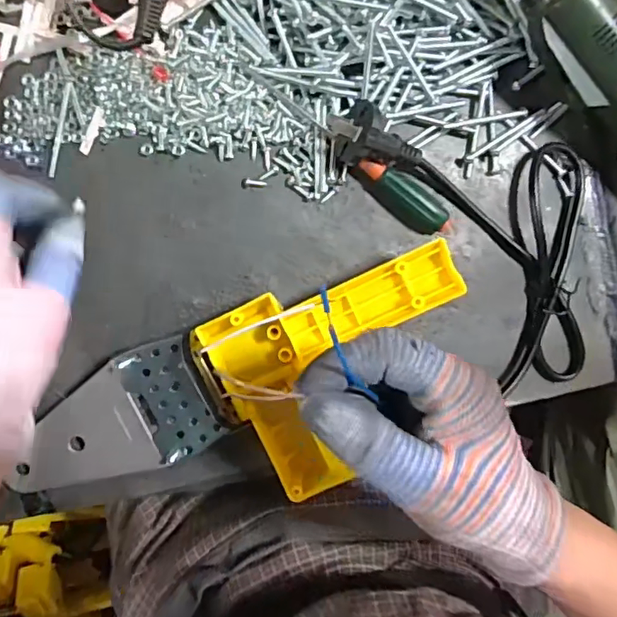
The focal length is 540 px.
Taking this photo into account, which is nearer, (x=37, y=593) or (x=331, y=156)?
(x=331, y=156)

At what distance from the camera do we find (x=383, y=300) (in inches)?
12.20

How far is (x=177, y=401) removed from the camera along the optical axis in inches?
11.89

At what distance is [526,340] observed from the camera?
345 mm

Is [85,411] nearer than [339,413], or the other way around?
[339,413]

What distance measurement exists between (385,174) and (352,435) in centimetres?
16.7

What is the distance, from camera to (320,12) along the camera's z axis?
0.948ft

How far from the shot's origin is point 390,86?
31.3 cm

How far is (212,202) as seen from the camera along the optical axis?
0.321 metres

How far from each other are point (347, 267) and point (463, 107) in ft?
0.392

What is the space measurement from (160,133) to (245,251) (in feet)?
0.277

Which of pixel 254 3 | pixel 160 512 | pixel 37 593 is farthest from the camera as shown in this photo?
pixel 37 593

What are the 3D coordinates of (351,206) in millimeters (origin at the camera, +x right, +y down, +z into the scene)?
(26, -62, 331)

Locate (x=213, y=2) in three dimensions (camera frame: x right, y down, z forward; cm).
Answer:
(-5.5, -17.6, 30.8)

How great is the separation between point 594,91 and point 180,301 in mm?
261

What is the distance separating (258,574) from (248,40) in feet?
1.107

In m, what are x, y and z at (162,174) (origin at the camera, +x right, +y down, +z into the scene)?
(-0.087, -0.080, 0.319)

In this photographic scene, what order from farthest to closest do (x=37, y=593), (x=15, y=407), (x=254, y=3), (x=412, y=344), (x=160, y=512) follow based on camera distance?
(x=37, y=593)
(x=160, y=512)
(x=254, y=3)
(x=15, y=407)
(x=412, y=344)

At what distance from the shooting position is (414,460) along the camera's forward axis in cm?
21.7

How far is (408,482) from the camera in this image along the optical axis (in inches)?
8.54

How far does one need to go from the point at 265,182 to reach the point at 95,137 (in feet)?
0.332

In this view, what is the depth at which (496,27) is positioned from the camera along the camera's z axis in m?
0.320

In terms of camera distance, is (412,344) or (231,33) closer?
(412,344)
